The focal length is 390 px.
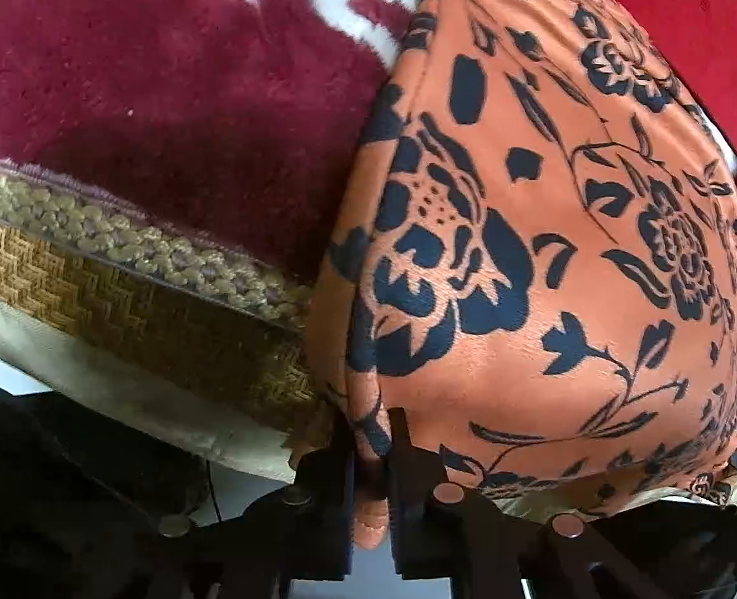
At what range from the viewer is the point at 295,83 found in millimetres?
87

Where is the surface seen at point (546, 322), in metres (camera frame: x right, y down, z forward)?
(0.053, 0.007, 0.109)

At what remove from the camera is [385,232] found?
0.292 ft

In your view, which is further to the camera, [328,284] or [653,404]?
[653,404]

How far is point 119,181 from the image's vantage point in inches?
2.80

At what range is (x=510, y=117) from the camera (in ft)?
0.39

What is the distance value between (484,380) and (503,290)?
0.03 meters

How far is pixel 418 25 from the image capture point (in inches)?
4.23

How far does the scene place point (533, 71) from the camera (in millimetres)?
137

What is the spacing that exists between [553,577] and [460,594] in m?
0.02

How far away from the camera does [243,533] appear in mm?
62

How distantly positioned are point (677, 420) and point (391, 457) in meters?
0.16

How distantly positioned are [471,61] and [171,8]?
97 millimetres

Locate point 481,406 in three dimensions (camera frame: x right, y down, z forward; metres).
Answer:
(0.034, 0.031, 0.109)

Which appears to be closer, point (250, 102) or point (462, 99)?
point (250, 102)

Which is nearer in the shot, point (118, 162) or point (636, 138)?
point (118, 162)

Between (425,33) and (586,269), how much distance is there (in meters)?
0.10

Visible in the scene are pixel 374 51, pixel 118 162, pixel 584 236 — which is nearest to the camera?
pixel 118 162

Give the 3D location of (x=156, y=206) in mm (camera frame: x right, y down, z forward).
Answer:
(-47, -21, 76)

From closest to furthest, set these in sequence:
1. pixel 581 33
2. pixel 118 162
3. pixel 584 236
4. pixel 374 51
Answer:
pixel 118 162 → pixel 374 51 → pixel 584 236 → pixel 581 33

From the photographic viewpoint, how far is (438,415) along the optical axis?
0.11 metres

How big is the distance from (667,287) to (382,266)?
13.5 cm

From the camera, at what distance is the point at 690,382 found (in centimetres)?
13.8
